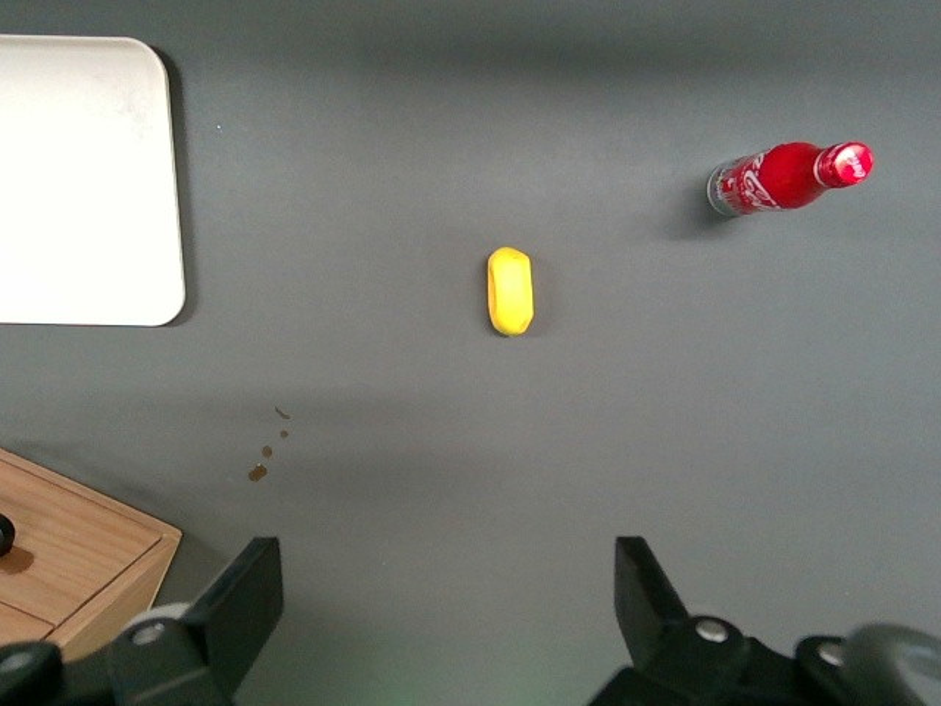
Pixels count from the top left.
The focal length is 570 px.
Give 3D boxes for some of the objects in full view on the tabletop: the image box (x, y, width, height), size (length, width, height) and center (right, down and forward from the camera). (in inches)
1. red bottle: [707, 143, 166, 73], [1.8, 1.7, 7.2], [9.3, -5.4, 17.8] in

